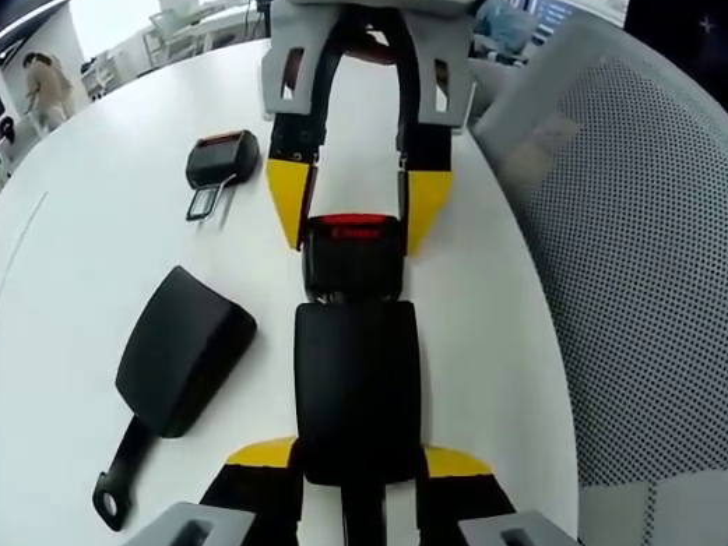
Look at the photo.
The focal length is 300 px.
Which sits in front relative to the camera, pixel (379, 138) or pixel (466, 370)?
Pixel (466, 370).

Using depth, how far is pixel (574, 273) from pixel (236, 232)? Answer in meters.
0.230 m.

How far back from the lens is pixel (136, 482)? Answer in meters.
0.097 m.

Which is closer: pixel (236, 232), pixel (197, 90)?
Pixel (236, 232).

